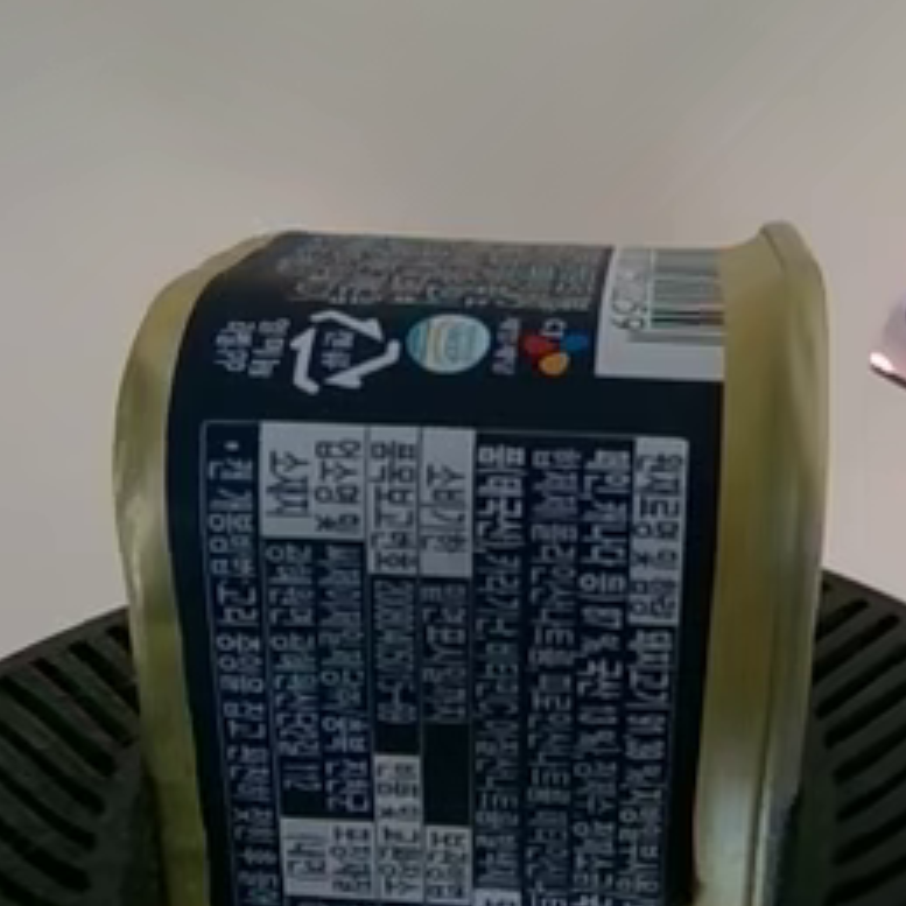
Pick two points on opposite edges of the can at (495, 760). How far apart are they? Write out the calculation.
Real size ≈ 4.8 cm
Endpoints: (148, 760), (799, 760)
Apparent size = 799 - 148 = 651 px
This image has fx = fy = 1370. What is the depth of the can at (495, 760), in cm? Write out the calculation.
Depth = focal length * real size / apparent size = 1370 * 4.8 / 651 = 10.1 cm
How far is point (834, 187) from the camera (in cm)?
28.4
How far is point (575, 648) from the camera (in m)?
0.096
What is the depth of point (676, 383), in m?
0.092
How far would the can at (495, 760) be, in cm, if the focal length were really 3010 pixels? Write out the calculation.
Depth = focal length * real size / apparent size = 3010 * 4.8 / 651 = 22.2 cm
